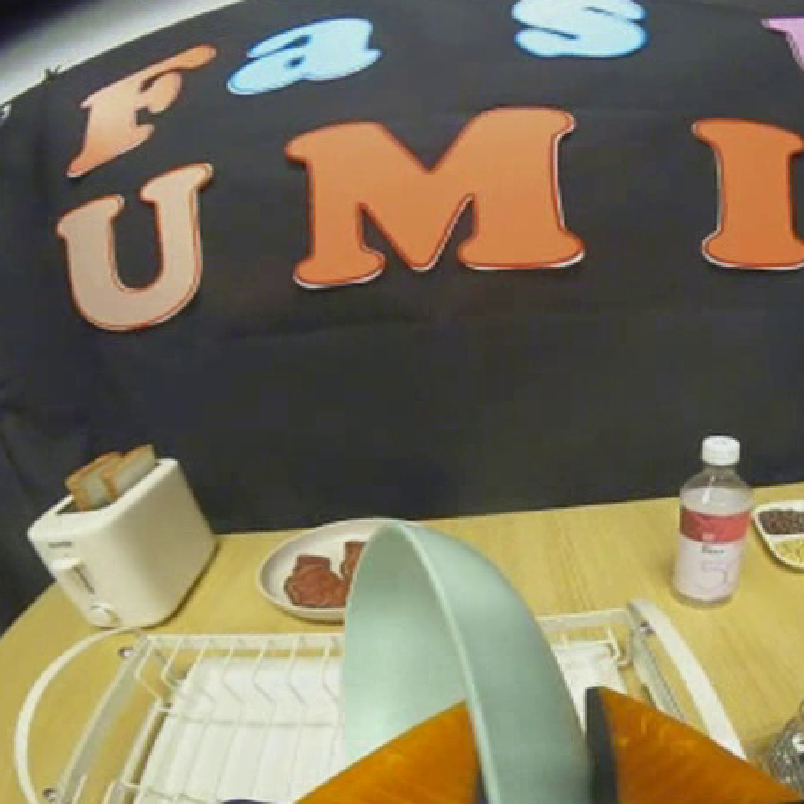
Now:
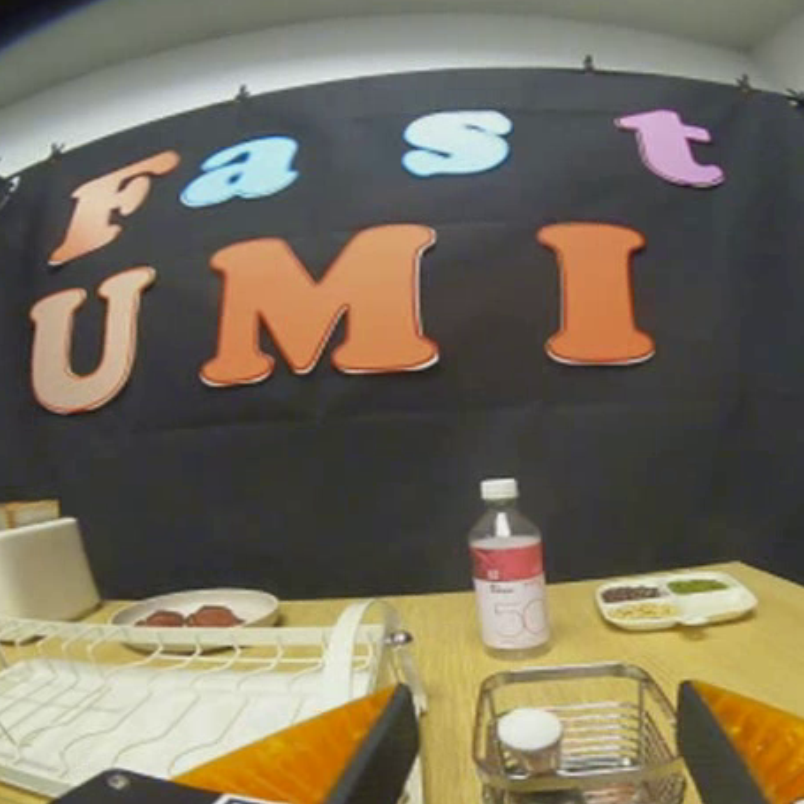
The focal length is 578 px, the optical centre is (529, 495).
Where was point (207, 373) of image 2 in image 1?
[301, 274]
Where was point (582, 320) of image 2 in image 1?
[740, 221]
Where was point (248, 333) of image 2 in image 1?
[349, 227]
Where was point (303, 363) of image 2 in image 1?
[422, 259]
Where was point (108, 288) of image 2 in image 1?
[153, 192]
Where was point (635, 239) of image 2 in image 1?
[795, 142]
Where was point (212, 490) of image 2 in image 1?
[328, 407]
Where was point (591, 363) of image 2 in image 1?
[746, 266]
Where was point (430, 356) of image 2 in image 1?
[574, 252]
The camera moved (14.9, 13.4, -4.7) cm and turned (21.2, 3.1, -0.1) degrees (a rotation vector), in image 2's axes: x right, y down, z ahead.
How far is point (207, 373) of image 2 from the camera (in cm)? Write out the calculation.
Same point in image 1: (301, 274)
Lens distortion: too large to triangulate
Depth by eye ≈ 71.1 cm
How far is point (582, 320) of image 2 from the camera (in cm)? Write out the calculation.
Same point in image 1: (740, 221)
Lens distortion: too large to triangulate
Depth by eye ≈ 76.1 cm
